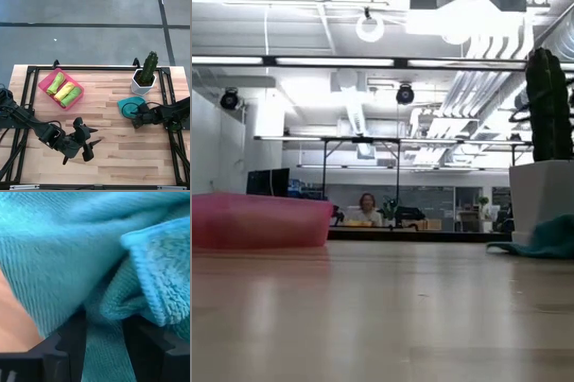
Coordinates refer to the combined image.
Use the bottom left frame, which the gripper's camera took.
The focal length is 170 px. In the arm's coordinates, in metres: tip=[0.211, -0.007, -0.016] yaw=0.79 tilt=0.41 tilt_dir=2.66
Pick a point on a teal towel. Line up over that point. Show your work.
Teal towel: pixel (102, 334)
Where the gripper would land: (105, 317)
Offset right in the picture: about -0.001 m
Offset up in the picture: about -0.008 m
Picture right, in the arm's axes = (cos(yaw), sin(yaw)) = (cos(0.79), sin(0.79)) = (0.704, 0.710)
Picture up, in the arm's axes = (-sin(yaw), cos(yaw)) = (-0.710, 0.704)
Move = offset right * picture right + offset up * picture up = -0.001 * (0.704, 0.710) + (-0.008) * (-0.710, 0.704) = (0.005, -0.006) m
Target = tip + move = (0.211, -0.007) + (0.005, -0.006) = (0.216, -0.013) m
Length of the move = sqrt(0.005^2 + (-0.006)^2) = 0.008 m
Lined up before the move (within 0.02 m)? 0.008 < 0.02, so yes
